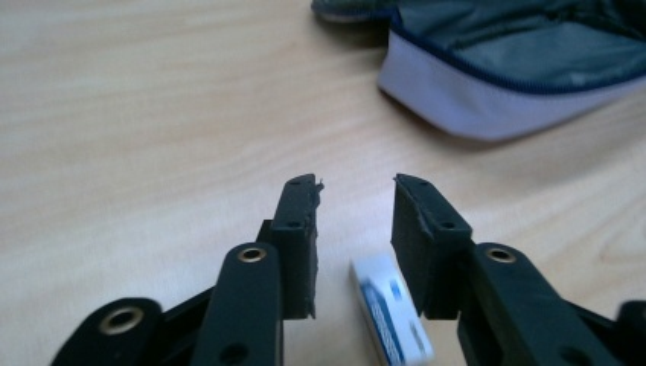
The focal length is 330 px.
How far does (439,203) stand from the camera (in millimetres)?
84

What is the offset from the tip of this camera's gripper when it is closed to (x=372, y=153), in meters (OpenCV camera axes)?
(0.019, -0.023, 0.078)

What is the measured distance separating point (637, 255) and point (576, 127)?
0.090 metres

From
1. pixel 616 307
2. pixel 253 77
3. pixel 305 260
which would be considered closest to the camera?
pixel 305 260

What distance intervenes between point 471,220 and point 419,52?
0.094 m

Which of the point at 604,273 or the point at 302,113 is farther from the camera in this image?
the point at 302,113

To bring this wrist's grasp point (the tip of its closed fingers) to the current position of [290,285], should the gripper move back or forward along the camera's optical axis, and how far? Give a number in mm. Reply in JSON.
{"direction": "back", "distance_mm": 32}

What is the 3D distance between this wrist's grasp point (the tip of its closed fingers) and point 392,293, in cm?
4.4

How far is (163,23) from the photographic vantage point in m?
0.265

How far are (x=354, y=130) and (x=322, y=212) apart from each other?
0.063 meters

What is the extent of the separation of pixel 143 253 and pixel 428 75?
0.545 feet

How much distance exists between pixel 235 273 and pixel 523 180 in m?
0.177

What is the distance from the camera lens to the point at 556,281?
0.149 meters

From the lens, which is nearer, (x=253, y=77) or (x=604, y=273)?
(x=604, y=273)

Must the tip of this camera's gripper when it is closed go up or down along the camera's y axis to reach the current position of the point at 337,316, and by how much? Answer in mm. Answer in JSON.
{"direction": "down", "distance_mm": 48}

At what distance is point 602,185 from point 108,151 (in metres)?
0.275

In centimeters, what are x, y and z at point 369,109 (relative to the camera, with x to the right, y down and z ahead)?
(3.1, -4.8, 21.4)

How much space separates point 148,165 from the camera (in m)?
0.176

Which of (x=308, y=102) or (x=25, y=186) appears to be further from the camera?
(x=308, y=102)

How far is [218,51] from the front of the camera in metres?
0.245

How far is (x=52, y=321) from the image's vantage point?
0.417 feet

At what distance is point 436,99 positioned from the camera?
17.6cm

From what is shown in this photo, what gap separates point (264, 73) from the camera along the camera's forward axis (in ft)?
0.758

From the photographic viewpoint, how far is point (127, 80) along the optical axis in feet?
0.718

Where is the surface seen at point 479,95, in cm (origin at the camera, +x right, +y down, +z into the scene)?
(7.6, -4.2, 15.9)

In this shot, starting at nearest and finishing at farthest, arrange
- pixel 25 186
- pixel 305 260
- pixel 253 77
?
pixel 305 260, pixel 25 186, pixel 253 77

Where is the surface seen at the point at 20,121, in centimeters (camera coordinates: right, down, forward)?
(-17.5, -3.5, 19.0)
